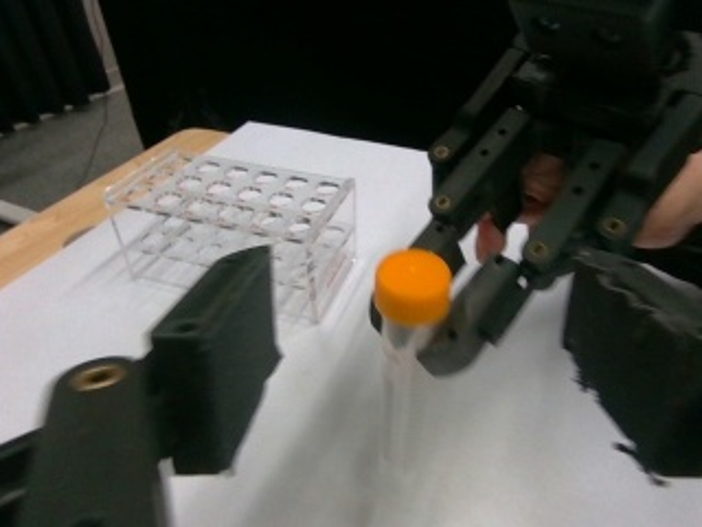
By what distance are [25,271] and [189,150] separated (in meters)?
0.24

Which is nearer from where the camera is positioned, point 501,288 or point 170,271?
point 501,288

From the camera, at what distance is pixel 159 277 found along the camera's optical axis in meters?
0.37

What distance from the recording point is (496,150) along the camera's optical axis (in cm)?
17.0

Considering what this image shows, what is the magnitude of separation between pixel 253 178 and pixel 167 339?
0.29 meters

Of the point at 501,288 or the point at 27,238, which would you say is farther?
the point at 27,238

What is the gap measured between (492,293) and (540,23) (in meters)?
0.09

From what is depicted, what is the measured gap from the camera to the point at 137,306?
0.35m

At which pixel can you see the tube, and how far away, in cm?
(413, 288), 12.6 cm

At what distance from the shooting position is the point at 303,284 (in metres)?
0.35

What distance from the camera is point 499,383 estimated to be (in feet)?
0.94

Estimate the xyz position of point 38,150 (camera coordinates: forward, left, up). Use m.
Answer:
(1.983, 1.258, 0.456)

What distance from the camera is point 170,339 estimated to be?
7.0 cm

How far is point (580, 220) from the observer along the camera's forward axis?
14.3 cm

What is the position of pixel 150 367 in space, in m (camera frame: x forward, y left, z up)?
(0.072, 0.030, -0.015)

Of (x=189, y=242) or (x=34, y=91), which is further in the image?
(x=34, y=91)

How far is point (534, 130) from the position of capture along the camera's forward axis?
0.18 metres

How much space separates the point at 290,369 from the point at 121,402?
24.1 cm
